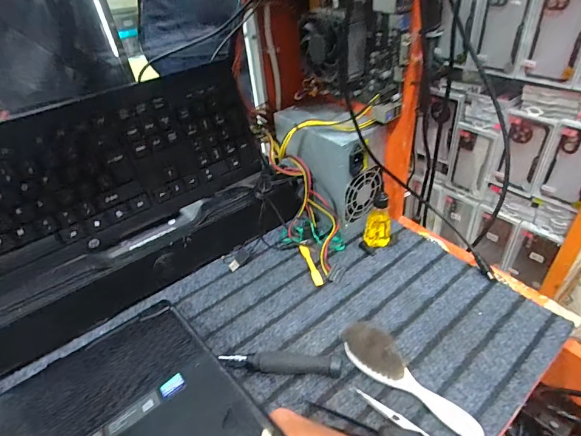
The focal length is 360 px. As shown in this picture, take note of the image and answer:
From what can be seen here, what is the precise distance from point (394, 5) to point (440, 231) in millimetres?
876

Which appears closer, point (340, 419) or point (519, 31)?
point (340, 419)

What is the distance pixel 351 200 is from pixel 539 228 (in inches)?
25.06

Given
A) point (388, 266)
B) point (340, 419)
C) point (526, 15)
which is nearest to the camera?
point (340, 419)

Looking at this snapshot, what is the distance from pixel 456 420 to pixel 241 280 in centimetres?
28.9

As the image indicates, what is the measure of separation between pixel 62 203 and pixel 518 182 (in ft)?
3.008

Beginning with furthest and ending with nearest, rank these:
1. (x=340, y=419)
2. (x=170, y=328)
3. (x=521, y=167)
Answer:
1. (x=521, y=167)
2. (x=170, y=328)
3. (x=340, y=419)

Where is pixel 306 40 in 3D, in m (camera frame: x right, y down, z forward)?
(0.021, -0.215, 0.438)

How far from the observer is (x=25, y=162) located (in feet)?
1.194

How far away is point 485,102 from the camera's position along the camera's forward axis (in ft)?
2.658

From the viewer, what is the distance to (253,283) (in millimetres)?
478

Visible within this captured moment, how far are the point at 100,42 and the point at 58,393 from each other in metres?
1.298

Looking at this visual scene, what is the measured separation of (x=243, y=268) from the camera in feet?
1.637

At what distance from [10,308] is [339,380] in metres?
0.338

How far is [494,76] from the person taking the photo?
766mm

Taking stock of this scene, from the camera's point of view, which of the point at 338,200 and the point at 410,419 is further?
the point at 338,200

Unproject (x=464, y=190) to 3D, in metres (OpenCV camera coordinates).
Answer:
(0.488, -0.075, 0.983)

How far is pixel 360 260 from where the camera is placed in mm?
486

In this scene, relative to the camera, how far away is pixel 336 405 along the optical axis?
34.6 cm

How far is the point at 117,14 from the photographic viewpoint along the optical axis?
2296 millimetres

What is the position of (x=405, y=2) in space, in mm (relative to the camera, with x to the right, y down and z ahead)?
(116, -218, 358)

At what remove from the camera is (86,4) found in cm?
125.0

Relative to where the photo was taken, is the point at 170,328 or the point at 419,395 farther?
the point at 170,328
